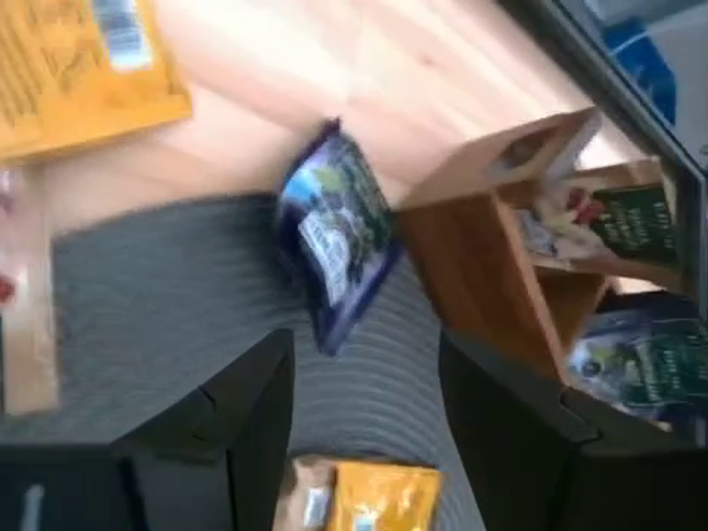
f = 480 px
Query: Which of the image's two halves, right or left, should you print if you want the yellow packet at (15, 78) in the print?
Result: left
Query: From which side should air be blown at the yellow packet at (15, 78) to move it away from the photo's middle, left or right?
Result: right
